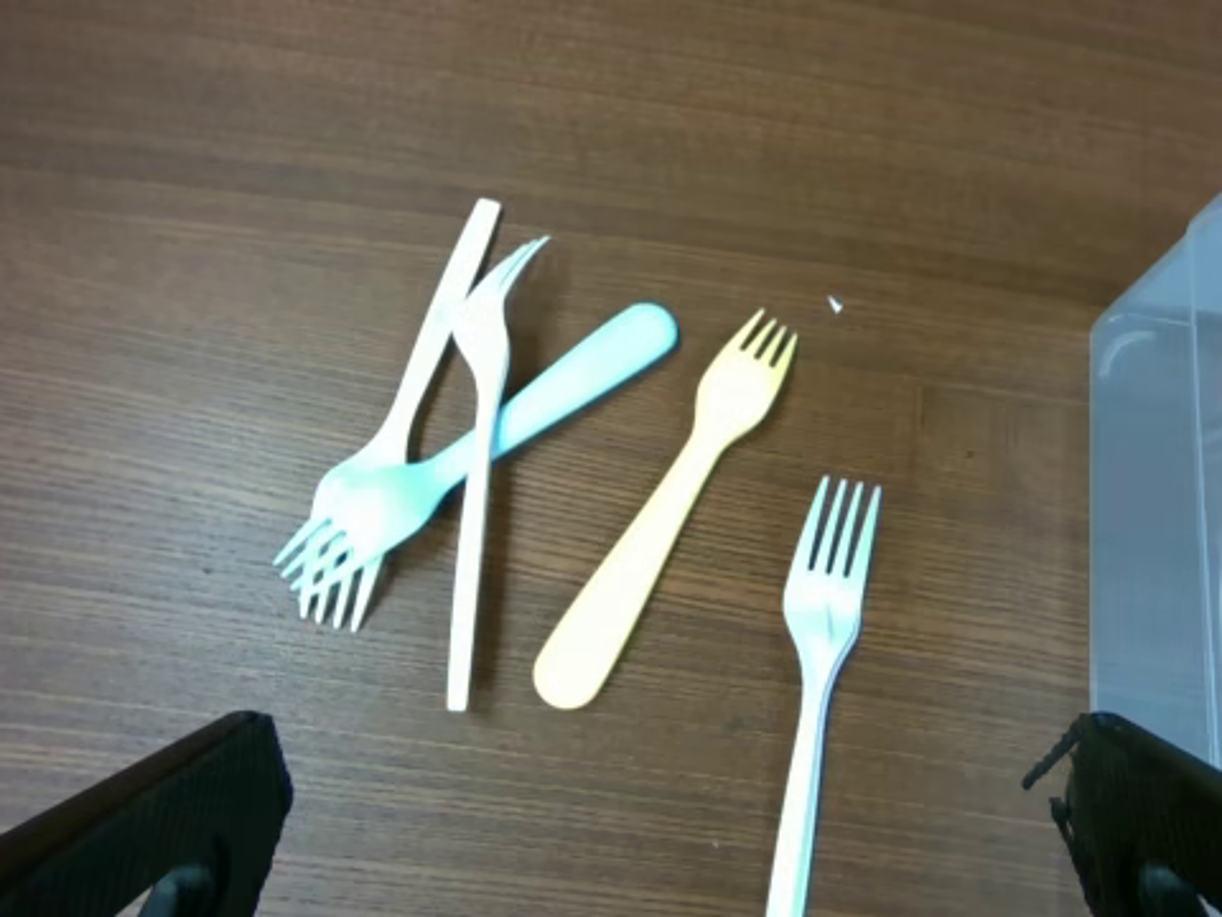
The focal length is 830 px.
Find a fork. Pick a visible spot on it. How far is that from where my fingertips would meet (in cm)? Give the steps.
Where the fingertips would meet: pixel (673, 753), depth ≈ 9.5 cm
Fork: pixel (739, 385), depth ≈ 29.9 cm
Ahead = object depth − fingertip depth = 29.9 − 9.5 = 20.4 cm
Right of the fingertips ≈ 2.2 cm
Down from the fingertips ≈ -6.1 cm
Distance = √(ahead² + right² + down²) = √(20.4² + 2.2² + (-6.1)²) = 21.4 cm
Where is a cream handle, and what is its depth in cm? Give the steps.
Pixel: (581, 650)
Opposite edges: (553, 705), (696, 432)
Apparent size = √((696 − 553)² + (705 − 432)²) = 308 px
True size ≈ 10.4 cm
Depth = focal length × true size ÷ apparent size = 830 × 10.4 ÷ 308 = 28.0 cm
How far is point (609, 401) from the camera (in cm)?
29.9
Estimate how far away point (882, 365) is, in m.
0.313
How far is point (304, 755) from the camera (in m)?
0.252
